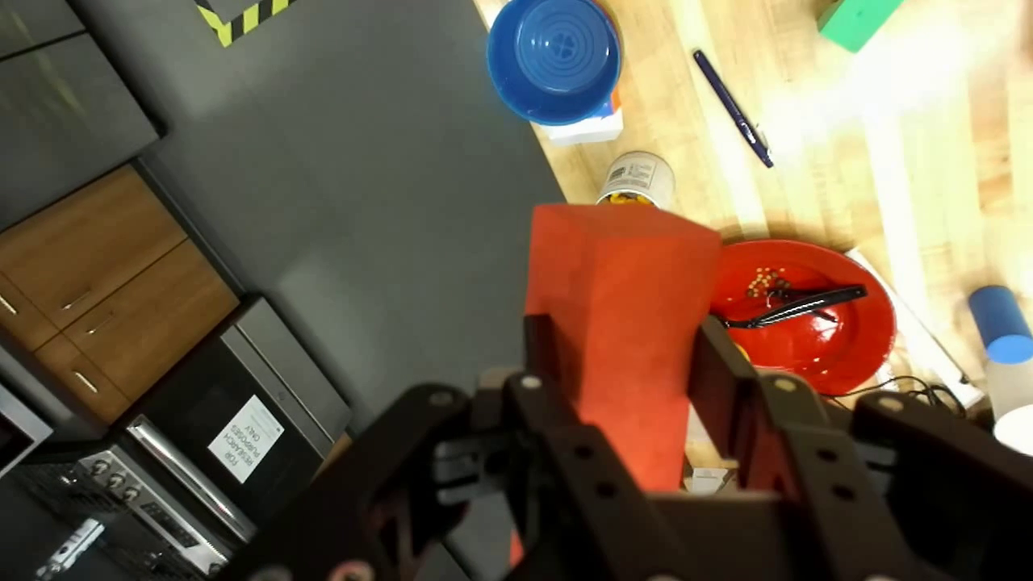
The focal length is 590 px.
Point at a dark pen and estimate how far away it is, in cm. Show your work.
Location: (733, 109)
Opposite edges: (693, 52), (773, 165)
Span in the image = √((773 - 693)² + (165 - 52)²) = 138 px
Real span ≈ 14.1 cm
Depth = focal length · real span / span in the image = 590 · 14.1 / 138 = 60.3 cm
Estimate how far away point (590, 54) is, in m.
0.540
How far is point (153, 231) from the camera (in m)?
2.271
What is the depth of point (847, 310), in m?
0.674
